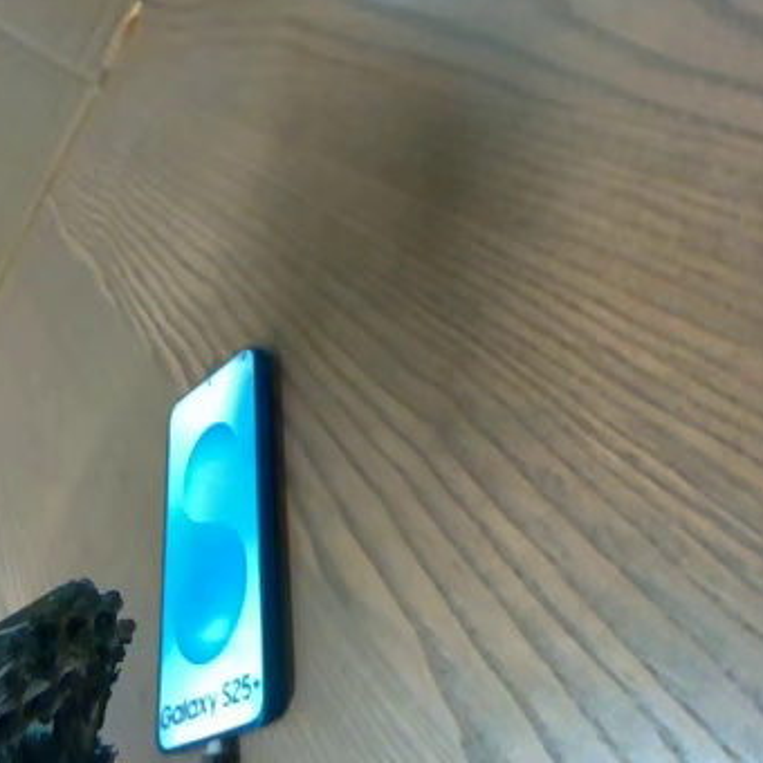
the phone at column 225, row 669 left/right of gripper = Left.
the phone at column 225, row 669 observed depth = 27.1 cm.
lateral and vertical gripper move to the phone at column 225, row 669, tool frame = Left: 8.3 cm, down: 14.8 cm.
